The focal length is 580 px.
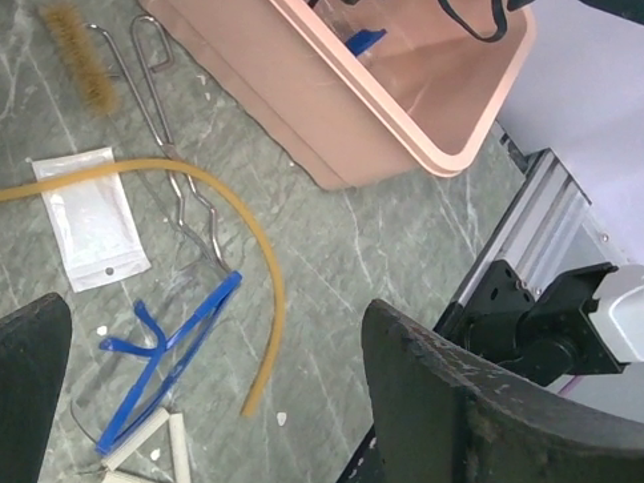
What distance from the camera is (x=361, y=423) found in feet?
1.643

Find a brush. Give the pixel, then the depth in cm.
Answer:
[75, 55], 39.6 cm

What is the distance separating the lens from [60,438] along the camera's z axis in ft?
1.170

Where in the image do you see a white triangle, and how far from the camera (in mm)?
(155, 461), 391 mm

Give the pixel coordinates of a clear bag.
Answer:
(91, 218)

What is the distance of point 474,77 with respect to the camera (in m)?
0.509

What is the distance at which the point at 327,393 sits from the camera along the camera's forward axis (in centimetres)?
48.8

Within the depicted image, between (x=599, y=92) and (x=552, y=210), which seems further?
(x=552, y=210)

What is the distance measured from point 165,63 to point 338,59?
0.165 m

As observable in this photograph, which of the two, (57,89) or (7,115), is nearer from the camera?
(7,115)

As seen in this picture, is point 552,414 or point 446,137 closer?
point 552,414

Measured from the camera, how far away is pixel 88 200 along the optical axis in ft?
1.296

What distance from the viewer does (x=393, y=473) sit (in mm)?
121

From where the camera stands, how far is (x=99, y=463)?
368 millimetres

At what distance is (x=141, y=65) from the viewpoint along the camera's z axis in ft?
1.467

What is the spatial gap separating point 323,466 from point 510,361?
0.601ft

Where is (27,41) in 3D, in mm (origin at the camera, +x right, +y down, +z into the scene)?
(-217, -148, 396)

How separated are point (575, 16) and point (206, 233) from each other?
1.496ft

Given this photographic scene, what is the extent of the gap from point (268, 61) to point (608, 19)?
0.394 m

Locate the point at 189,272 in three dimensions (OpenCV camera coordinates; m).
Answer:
(-0.103, 0.024, 0.435)
